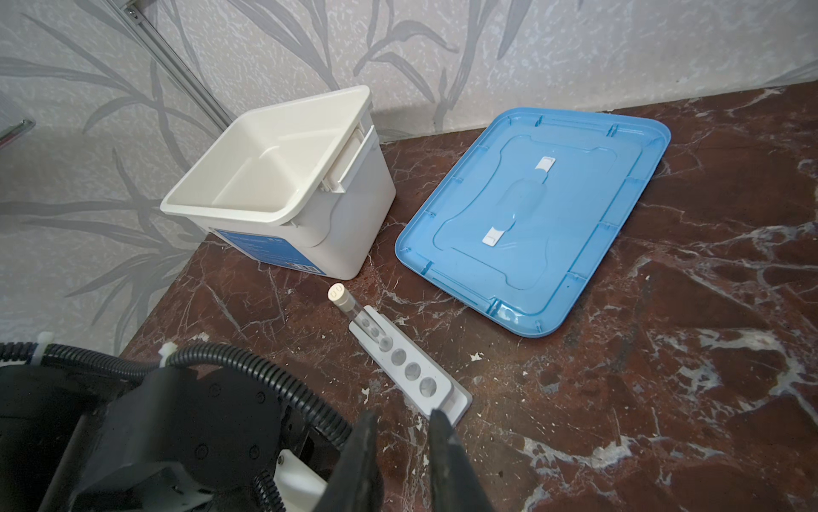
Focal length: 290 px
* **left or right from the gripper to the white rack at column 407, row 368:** Right.
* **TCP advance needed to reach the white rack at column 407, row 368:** 16 centimetres.
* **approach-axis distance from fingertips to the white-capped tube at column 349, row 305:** 14 centimetres.
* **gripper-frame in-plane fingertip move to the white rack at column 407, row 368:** Right: 1 centimetre / down: 14 centimetres.
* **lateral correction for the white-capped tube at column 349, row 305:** Left.
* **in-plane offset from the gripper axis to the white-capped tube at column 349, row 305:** Left: 4 centimetres / down: 6 centimetres.
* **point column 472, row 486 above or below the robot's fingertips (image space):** Below.
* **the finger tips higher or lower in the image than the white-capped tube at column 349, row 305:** Lower.
